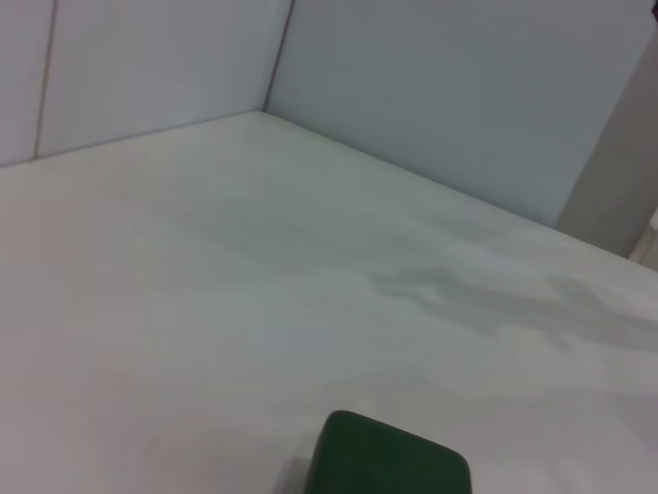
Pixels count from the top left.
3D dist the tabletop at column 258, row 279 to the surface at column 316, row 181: 23cm
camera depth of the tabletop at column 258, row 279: 42cm
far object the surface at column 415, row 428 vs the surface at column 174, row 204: the surface at column 174, row 204
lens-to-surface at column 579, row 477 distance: 34cm
